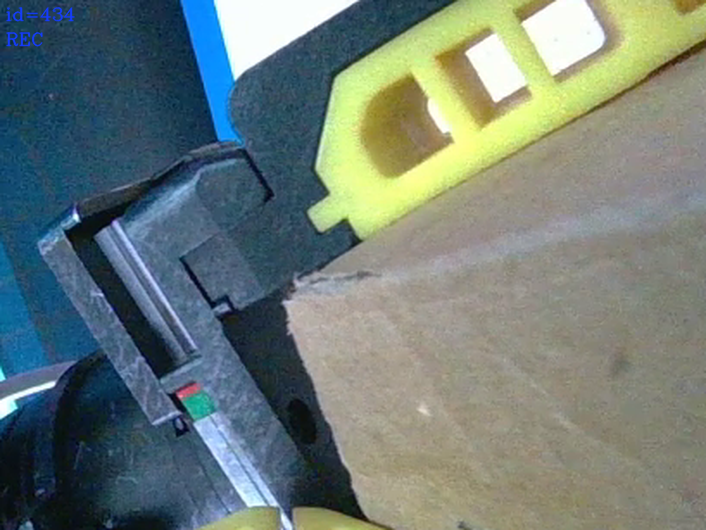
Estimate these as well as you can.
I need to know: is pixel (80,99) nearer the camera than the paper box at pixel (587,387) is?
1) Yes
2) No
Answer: 2
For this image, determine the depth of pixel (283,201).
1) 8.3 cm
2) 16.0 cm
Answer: 1
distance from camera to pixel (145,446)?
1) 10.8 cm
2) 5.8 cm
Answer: 1
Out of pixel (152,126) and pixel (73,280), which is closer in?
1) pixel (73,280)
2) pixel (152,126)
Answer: 1
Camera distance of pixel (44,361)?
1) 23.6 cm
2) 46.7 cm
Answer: 2
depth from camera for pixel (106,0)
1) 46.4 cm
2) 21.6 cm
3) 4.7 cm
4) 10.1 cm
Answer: 1
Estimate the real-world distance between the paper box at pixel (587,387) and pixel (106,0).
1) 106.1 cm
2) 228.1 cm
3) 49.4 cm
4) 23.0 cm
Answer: 3
